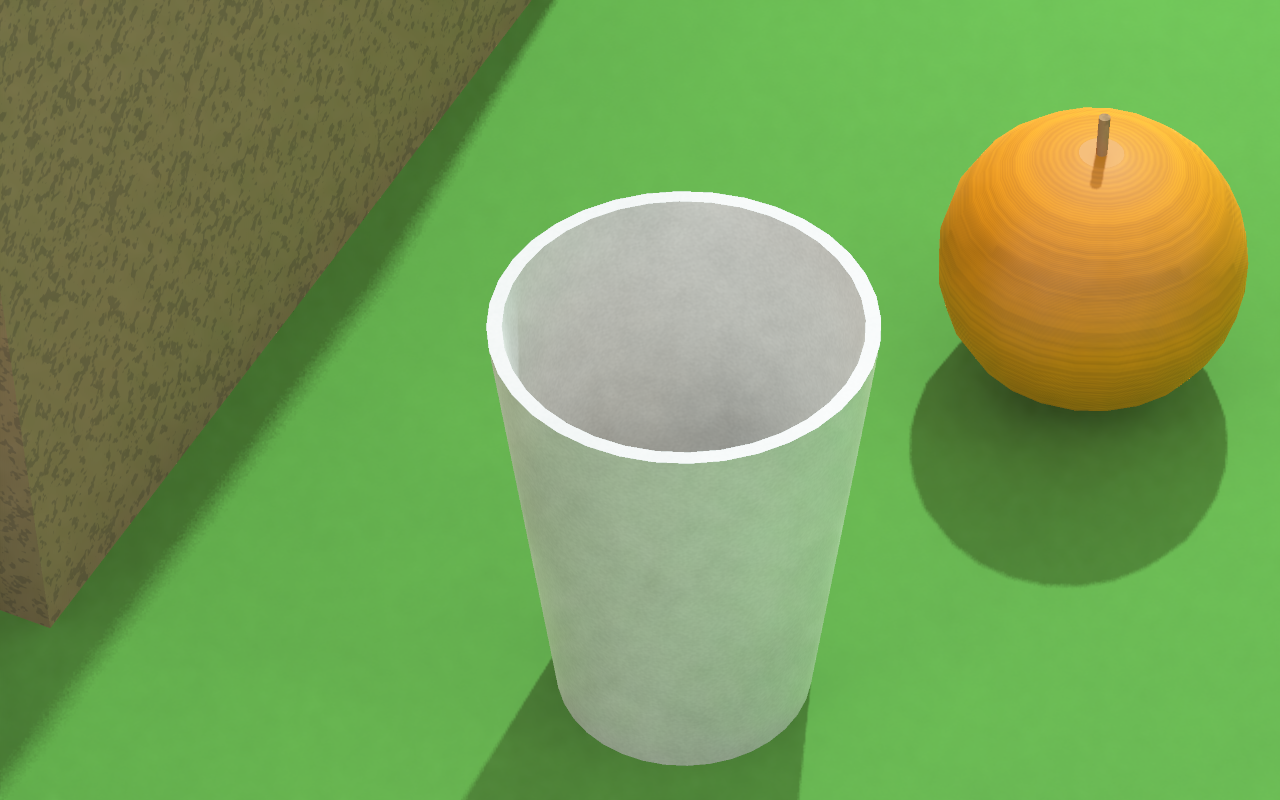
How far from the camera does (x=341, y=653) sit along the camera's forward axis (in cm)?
94.7

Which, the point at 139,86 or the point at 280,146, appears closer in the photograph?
the point at 139,86

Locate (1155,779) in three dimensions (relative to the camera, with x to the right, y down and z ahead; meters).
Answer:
(0.106, 0.078, 0.920)

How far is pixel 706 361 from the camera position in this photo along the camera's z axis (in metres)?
0.92

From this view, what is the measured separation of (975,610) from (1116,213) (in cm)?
9.0

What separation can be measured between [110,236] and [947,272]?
185mm

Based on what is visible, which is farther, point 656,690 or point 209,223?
point 209,223

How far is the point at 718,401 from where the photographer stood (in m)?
0.93

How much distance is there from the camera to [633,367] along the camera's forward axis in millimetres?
921

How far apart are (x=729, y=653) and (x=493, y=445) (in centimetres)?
11.5

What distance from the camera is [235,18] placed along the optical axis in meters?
0.95

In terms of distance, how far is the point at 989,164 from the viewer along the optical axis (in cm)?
97.4

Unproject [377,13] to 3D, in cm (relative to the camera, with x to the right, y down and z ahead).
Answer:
(-6.0, -8.8, 101.5)

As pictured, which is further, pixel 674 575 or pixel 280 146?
pixel 280 146

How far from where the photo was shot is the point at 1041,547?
0.97 meters

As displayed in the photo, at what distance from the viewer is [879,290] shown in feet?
3.37

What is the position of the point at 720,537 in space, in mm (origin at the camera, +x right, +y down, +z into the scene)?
(16, 27, 864)

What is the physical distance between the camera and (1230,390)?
100.1cm

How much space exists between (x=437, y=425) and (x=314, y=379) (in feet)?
0.10

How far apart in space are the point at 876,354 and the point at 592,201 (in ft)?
0.64

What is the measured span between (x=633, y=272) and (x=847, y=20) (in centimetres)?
20.6
